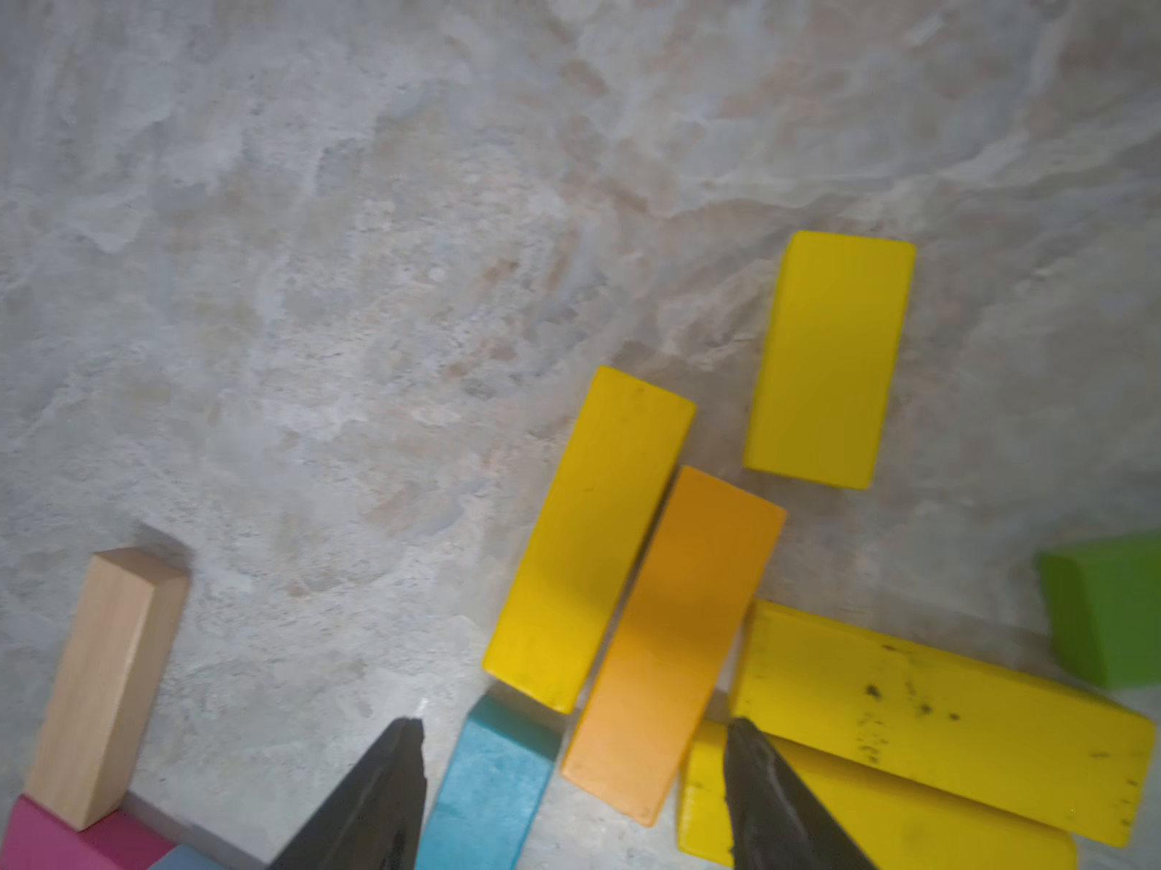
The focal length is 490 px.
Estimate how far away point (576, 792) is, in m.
0.16
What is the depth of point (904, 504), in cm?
13.9
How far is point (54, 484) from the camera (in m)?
0.20
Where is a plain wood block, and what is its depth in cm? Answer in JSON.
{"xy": [136, 590], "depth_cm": 17.2}
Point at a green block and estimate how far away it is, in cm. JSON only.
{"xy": [1137, 584], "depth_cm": 11.6}
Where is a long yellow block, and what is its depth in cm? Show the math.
Position in the image: (1026, 744)
Endpoints: (921, 782), (962, 657)
Size in pixels = sqrt((962 - 921)^2 + (782 - 657)^2) = 132 px
Actual size ≈ 3.2 cm
Distance from the camera = focal length * actual size / size in pixels = 490 * 3.2 / 132 = 11.9 cm
